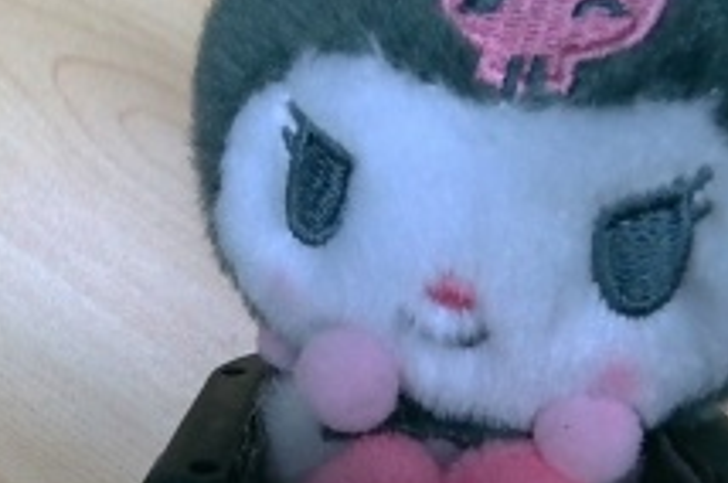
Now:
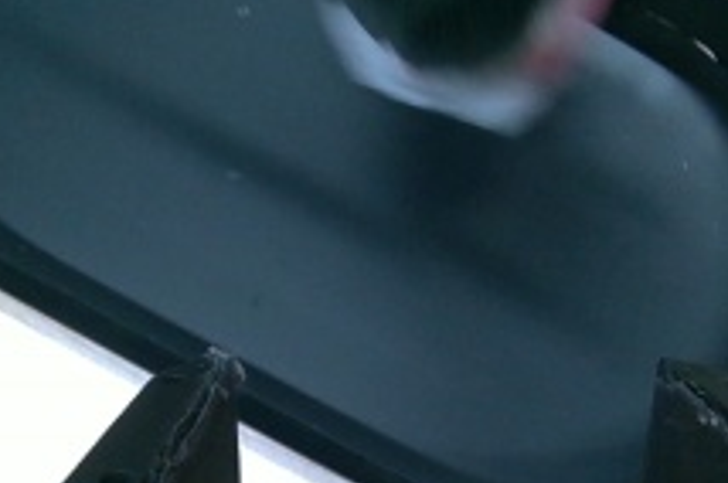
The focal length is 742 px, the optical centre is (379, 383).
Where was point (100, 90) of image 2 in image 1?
out of view
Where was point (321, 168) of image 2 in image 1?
out of view
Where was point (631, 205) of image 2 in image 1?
out of view
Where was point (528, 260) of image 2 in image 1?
out of view
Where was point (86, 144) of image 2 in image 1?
out of view
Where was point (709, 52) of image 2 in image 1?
out of view
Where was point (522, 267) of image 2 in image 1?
out of view
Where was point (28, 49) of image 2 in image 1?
out of view
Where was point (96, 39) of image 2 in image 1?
out of view
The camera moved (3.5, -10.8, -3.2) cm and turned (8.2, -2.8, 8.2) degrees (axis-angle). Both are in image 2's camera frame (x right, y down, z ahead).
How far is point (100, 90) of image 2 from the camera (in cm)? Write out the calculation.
In image 1: out of view, so can't triangulate
Depth by eye ~ 22.3 cm
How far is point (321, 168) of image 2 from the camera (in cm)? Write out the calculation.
In image 1: out of view, so can't triangulate
Depth by eye ~ 21.8 cm
